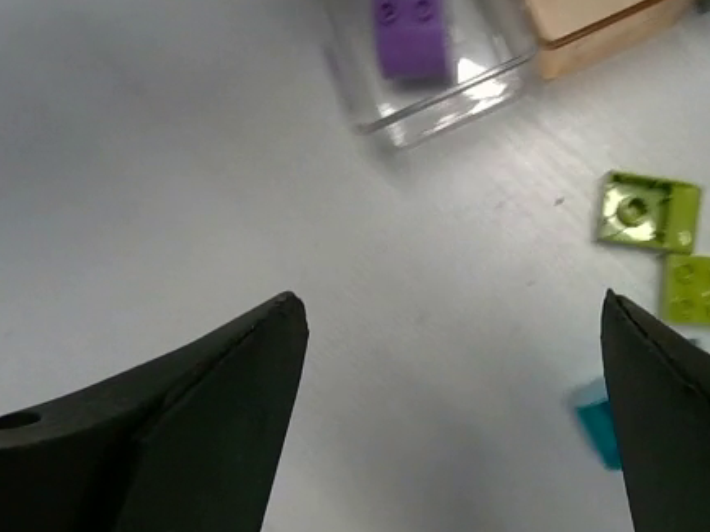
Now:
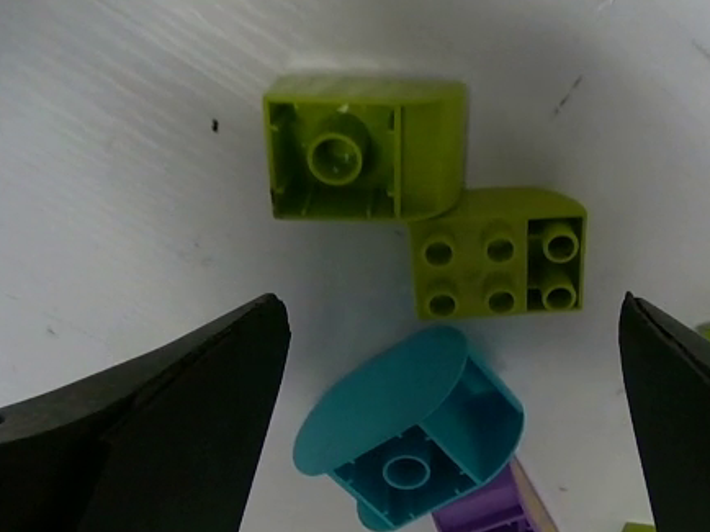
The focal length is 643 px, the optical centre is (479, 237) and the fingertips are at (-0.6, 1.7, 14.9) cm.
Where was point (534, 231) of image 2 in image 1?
out of view
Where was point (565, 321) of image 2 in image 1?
out of view
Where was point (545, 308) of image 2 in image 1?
out of view
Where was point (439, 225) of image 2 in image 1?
[686, 257]
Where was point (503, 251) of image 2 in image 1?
out of view
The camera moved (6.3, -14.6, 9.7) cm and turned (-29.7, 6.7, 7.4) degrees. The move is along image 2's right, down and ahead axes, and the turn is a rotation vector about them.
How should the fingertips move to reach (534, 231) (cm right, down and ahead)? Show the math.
Same point in image 1: out of view, so can't triangulate
Depth ≈ 17.3 cm
Right of the camera = (x - centre x) * depth / focal length = (534 - 479) * 17.3 / 643 = 1.5 cm
Down from the camera = (y - centre y) * depth / focal length = (231 - 237) * 17.3 / 643 = -0.2 cm
Offset = (right, down, depth) - fingertips = (1.5, -0.2, 17.3) - (-0.6, 1.7, 14.9) = (2.1, -1.9, 2.4) cm
Between the fingers? no
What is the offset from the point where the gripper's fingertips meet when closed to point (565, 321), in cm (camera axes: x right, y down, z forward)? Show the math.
Same point in image 1: out of view, so can't triangulate
Depth ≈ 20.8 cm
Right of the camera = (x - centre x) * depth / focal length = (565 - 479) * 20.8 / 643 = 2.8 cm
Down from the camera = (y - centre y) * depth / focal length = (321 - 237) * 20.8 / 643 = 2.7 cm
Offset = (right, down, depth) - fingertips = (2.8, 2.7, 20.8) - (-0.6, 1.7, 14.9) = (3.4, 1.0, 5.9) cm
Between the fingers? no
